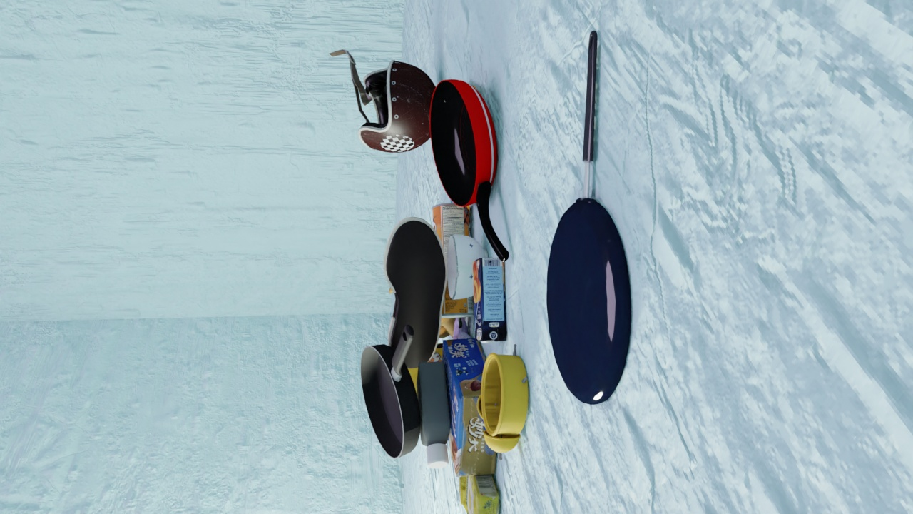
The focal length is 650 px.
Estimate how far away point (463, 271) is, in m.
1.105
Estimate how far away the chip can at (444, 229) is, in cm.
126.9
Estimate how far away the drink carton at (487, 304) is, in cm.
102.3
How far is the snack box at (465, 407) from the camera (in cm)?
114.3
